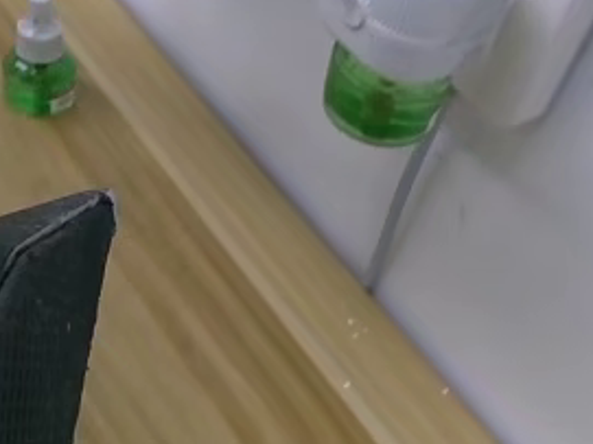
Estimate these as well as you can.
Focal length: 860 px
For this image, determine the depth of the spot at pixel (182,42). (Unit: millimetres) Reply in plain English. I'd say 598 mm.
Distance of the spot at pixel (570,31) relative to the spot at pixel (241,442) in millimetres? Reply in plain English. Looks like 237 mm.
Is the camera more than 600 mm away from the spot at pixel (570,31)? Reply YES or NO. NO
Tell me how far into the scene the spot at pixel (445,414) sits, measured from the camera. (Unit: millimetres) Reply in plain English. 441 mm or so.
